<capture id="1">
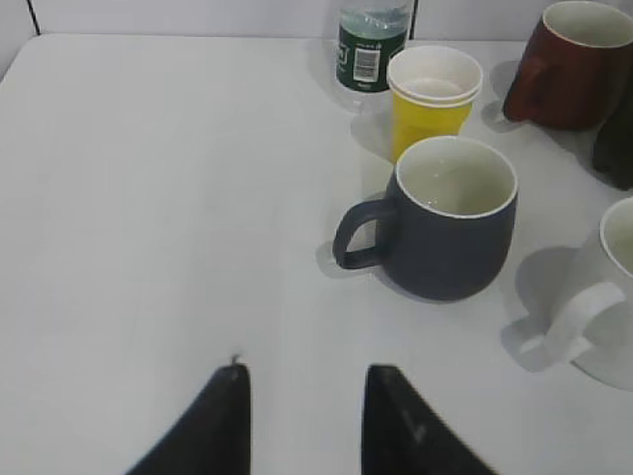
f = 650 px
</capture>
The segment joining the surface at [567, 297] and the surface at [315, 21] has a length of 400 millimetres.
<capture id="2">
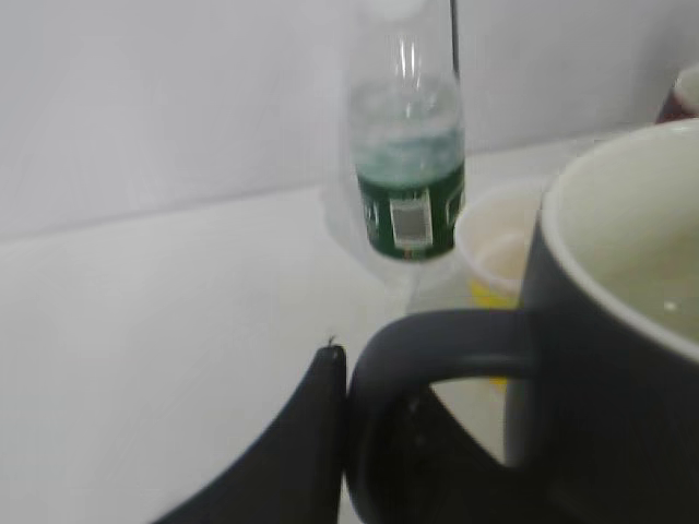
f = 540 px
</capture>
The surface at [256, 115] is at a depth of 376 millimetres.
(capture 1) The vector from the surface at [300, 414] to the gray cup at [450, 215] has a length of 148 millimetres.
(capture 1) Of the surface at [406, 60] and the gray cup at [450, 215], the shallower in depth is the gray cup at [450, 215].
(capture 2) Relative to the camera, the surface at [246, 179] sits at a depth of 408 millimetres.
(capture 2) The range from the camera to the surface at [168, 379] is 289 millimetres.
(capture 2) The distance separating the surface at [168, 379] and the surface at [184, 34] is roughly 210 millimetres.
